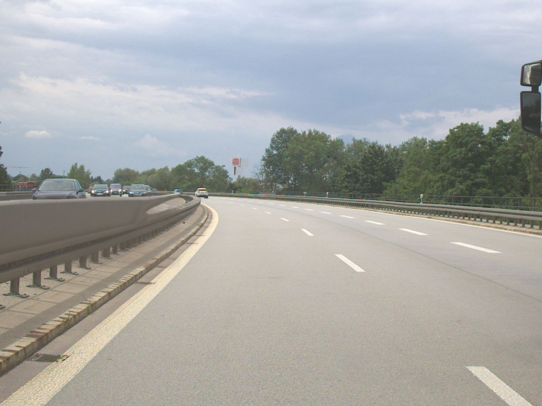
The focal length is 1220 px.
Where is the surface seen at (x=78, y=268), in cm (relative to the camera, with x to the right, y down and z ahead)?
(-291, 98, 1849)

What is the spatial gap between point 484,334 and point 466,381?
2967 mm

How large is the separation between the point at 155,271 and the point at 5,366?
11.6 metres

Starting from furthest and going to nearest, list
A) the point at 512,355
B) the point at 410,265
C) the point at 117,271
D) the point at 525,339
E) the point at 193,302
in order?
the point at 410,265
the point at 117,271
the point at 193,302
the point at 525,339
the point at 512,355

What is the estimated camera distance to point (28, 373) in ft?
32.6

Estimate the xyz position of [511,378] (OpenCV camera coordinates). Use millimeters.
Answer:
(1926, 1396, 9739)

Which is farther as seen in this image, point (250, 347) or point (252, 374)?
point (250, 347)

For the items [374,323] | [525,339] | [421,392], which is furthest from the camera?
[374,323]

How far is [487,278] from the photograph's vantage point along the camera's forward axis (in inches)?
804

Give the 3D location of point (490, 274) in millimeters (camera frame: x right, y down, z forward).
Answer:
(3833, 1236, 21262)

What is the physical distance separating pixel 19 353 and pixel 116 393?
170 cm

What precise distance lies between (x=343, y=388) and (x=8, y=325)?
4.19 metres

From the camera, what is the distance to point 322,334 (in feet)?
41.4

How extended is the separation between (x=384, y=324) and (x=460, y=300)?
10.6 feet

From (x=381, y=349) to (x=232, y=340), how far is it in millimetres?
1547

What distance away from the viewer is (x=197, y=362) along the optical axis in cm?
1065

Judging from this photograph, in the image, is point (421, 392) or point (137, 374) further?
point (137, 374)

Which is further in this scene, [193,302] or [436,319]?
[193,302]

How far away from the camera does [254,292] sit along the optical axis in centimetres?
1760

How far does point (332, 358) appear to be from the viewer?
1085cm

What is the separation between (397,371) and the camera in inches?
397

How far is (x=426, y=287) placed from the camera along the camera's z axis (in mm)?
18556

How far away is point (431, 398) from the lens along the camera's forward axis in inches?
347
